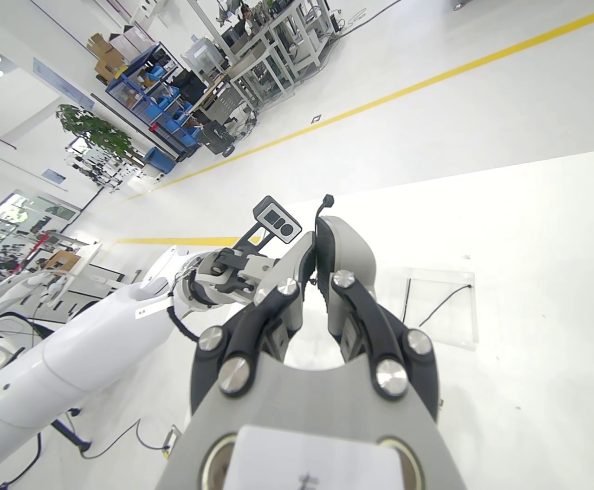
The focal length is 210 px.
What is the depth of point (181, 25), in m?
3.718
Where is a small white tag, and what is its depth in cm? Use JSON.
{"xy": [143, 312], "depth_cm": 22.2}
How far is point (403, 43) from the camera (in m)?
2.376
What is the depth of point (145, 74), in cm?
373.3
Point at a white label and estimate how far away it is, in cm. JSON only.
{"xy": [269, 458], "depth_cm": 4.5}
